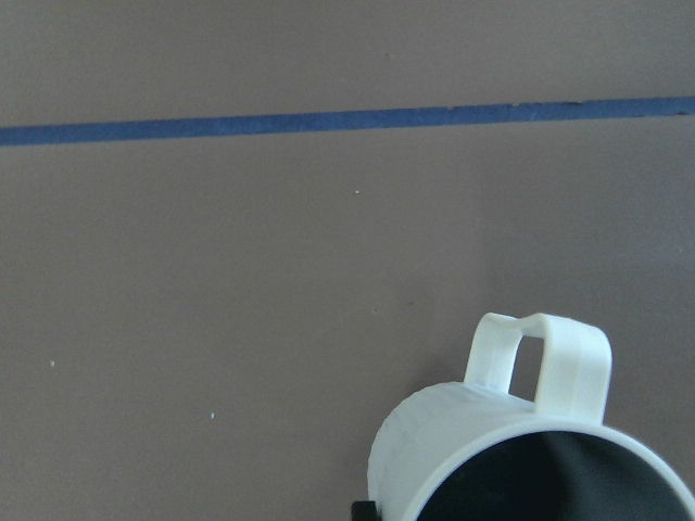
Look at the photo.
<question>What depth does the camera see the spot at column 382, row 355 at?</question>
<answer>approx. 241 mm</answer>
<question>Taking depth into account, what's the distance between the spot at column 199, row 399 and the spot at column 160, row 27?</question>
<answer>approx. 185 mm</answer>
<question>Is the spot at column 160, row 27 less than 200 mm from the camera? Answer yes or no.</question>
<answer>no</answer>
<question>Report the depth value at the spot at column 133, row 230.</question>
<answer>approx. 244 mm</answer>
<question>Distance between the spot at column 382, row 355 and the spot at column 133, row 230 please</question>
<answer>approx. 134 mm</answer>
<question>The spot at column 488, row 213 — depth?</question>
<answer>approx. 249 mm</answer>
